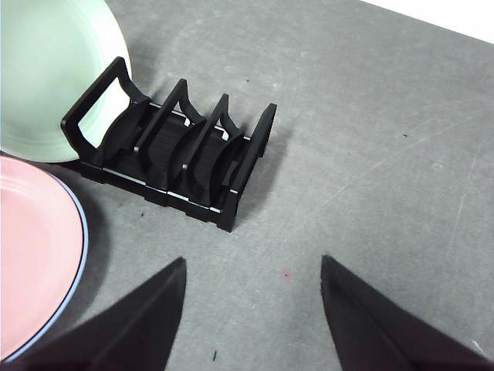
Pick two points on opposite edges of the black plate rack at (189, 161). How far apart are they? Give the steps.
Actual size ≈ 17.3 cm
Edge pixels: (77, 101), (252, 168)
Size in pixels = √((252 - 77)² + (168 - 101)²) = 187 px
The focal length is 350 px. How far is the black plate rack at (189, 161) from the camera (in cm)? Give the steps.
Depth = focal length × actual size / size in pixels = 350 × 17.3 / 187 = 32.4 cm
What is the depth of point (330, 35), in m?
0.568
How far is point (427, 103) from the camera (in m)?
0.511
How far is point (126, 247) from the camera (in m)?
0.340
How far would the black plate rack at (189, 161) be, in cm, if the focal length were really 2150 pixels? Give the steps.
Depth = focal length × actual size / size in pixels = 2150 × 17.3 / 187 = 198.9 cm
